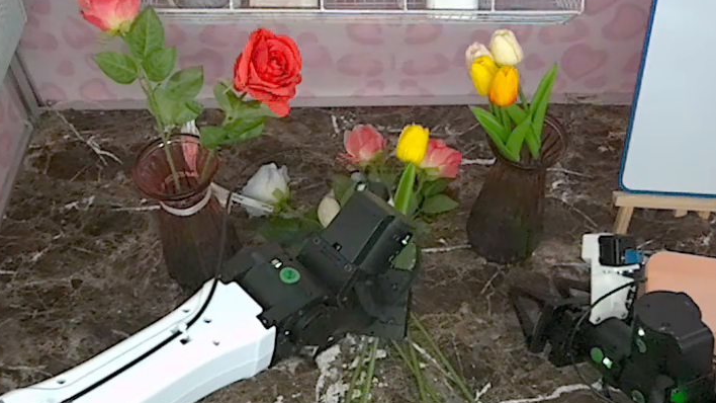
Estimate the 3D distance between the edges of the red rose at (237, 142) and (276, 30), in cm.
15.8
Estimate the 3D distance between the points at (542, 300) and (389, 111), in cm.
50.0
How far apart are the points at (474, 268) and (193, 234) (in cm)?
37.9
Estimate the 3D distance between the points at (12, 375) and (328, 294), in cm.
57.6
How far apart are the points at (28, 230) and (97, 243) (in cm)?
10.9
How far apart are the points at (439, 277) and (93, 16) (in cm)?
54.7
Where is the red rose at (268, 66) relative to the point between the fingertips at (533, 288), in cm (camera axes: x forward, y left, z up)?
-14.3, 29.2, 23.9
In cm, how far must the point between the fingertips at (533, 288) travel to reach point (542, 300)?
8.3
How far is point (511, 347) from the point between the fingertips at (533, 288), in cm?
11.7
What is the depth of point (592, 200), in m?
1.105
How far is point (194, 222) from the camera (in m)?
0.921
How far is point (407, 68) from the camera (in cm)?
122.8
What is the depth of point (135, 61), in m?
0.869
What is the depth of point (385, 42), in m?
1.185
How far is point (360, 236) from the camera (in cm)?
60.5
